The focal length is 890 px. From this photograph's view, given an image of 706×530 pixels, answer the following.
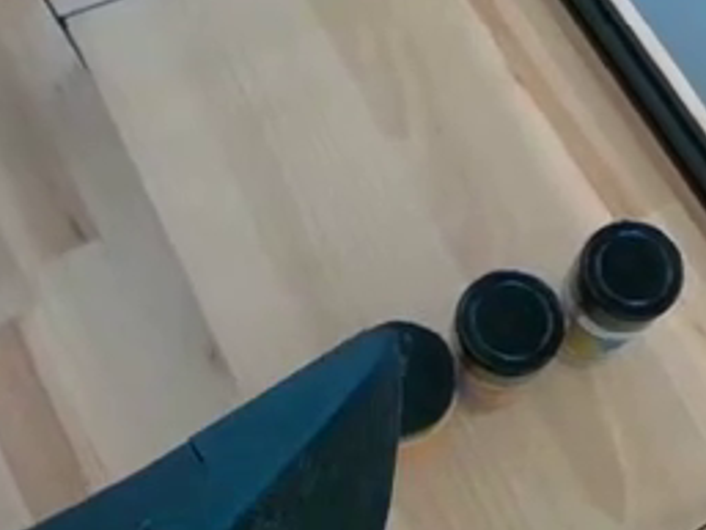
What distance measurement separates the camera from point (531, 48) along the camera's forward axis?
0.558m

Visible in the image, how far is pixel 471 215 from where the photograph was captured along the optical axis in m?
0.479

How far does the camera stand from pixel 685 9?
1.476m

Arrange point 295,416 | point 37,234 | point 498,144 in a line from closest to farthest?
1. point 295,416
2. point 498,144
3. point 37,234

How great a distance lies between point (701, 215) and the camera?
520mm

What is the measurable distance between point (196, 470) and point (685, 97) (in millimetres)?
522

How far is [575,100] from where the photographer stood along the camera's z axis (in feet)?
1.790

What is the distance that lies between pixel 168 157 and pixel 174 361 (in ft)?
0.358

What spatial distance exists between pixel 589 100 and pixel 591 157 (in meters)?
0.040

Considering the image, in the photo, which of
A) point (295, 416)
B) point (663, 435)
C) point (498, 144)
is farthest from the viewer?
point (498, 144)

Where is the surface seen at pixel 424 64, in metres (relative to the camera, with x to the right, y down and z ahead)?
(0.042, -0.115, 0.507)

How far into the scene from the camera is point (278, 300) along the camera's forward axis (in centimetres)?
47.2

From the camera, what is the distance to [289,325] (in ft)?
1.534

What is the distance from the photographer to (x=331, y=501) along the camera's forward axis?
0.083m

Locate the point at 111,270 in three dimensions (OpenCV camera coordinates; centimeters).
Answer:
(-12.9, 0.2, 52.6)

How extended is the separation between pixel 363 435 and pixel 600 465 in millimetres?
378

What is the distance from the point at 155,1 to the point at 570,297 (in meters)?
0.296

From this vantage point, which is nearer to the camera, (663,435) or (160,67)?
(663,435)

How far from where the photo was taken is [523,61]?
55.4 cm

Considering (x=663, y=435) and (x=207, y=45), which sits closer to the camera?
(x=663, y=435)

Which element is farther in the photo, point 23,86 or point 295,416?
point 23,86

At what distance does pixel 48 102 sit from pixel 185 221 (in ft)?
0.442

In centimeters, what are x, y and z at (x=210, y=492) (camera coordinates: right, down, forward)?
(-1.0, 1.7, 7.0)
